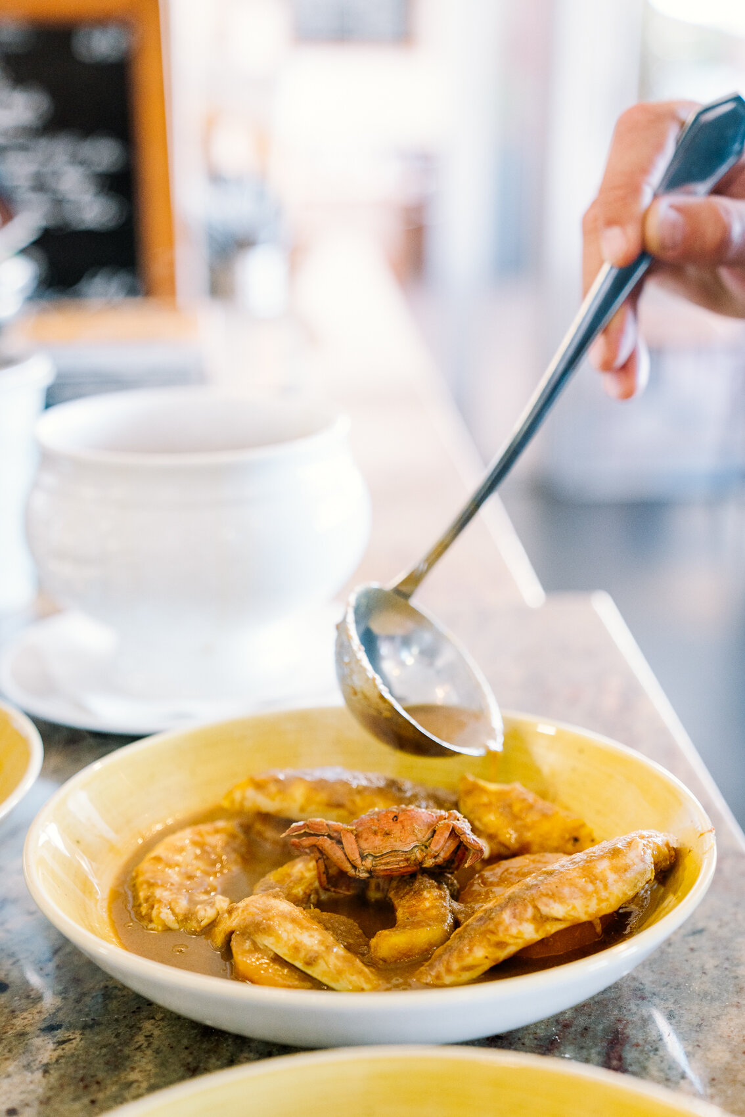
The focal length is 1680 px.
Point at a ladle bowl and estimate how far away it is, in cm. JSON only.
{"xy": [412, 679], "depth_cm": 63.7}
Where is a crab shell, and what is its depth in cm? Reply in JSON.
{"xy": [389, 842], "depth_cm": 50.6}
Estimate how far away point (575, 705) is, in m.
0.719
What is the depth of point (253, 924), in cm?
48.0
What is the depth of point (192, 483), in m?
0.666
